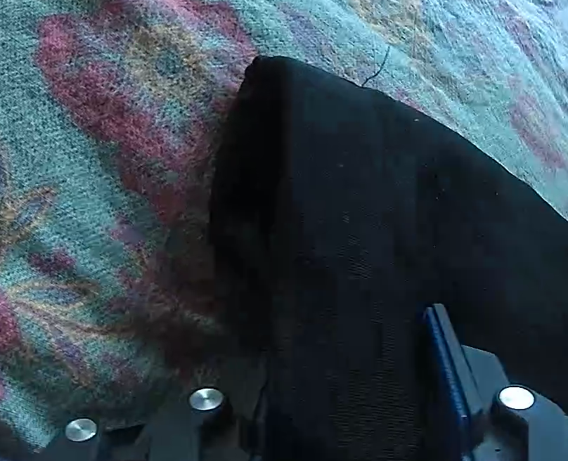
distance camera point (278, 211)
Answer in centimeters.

About 10.0 cm

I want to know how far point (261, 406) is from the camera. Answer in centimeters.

About 8.4 cm

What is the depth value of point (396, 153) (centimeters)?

About 12.4 cm

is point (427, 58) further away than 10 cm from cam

Yes

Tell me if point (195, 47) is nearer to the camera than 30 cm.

Yes

